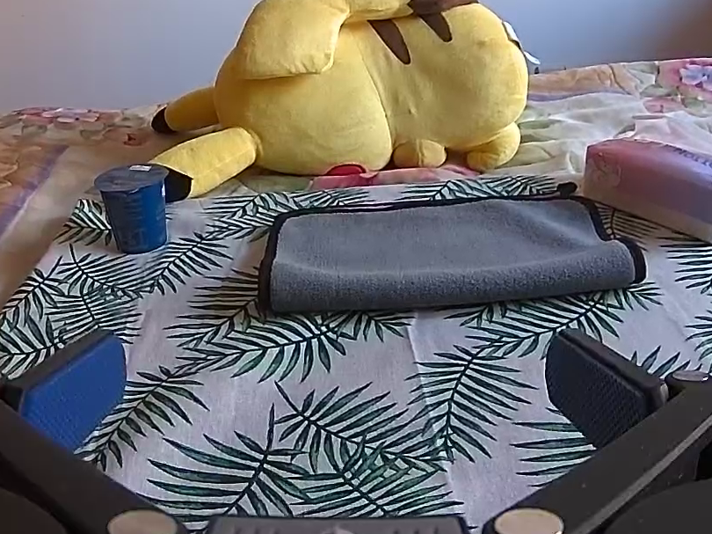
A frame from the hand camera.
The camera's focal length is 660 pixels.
To get the yellow plush toy over to the blue cup, would it have to go right or left in the image?
a: right
b: left
b
Which vertical direction in the frame gets the yellow plush toy over to the pink tissue pack?
a: up
b: down
b
I need the image direction: is the yellow plush toy up or down from the blue cup in this shot?
a: up
b: down
a
To place the grey towel @ [429, 255] at the yellow plush toy, would a person move it down or up in the picture?
a: up
b: down
a
Getting the pink tissue pack to the grey towel @ [429, 255] means moving it which way on screen, right or left?
a: right
b: left
b
